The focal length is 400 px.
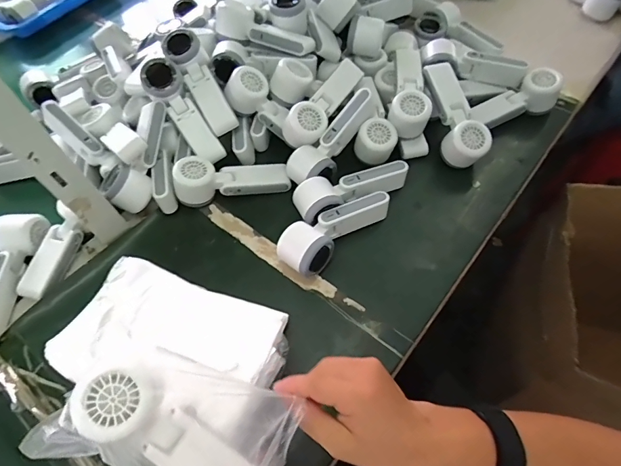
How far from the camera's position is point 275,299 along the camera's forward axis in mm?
514

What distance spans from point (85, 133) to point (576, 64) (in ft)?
3.290

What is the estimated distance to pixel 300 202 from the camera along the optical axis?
551 millimetres

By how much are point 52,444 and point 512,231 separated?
1.322 metres

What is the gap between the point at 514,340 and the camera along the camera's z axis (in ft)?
2.671

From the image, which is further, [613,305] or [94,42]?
[613,305]

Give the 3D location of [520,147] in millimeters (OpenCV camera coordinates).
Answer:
(336, -137, 627)

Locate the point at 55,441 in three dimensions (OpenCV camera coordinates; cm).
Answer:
(-18.1, 14.8, 28.4)

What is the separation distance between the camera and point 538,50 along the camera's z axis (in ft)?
3.297

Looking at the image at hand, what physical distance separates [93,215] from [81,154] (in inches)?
5.84

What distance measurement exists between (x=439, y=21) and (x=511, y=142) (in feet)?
0.943

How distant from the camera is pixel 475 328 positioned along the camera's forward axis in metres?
1.035

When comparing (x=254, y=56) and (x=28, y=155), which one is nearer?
(x=28, y=155)

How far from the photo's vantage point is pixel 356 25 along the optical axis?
0.635 meters

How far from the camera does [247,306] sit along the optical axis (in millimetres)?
478

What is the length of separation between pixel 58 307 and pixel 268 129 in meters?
0.384

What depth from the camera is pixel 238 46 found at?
0.641m

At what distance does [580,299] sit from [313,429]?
115.8 cm

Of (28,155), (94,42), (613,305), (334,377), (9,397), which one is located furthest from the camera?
(613,305)

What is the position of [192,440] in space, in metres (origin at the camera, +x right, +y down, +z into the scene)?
(-0.089, 0.157, 0.301)

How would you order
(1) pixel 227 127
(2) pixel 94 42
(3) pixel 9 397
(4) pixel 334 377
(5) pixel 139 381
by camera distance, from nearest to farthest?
(5) pixel 139 381 < (4) pixel 334 377 < (3) pixel 9 397 < (1) pixel 227 127 < (2) pixel 94 42

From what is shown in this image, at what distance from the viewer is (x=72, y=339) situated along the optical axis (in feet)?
1.442
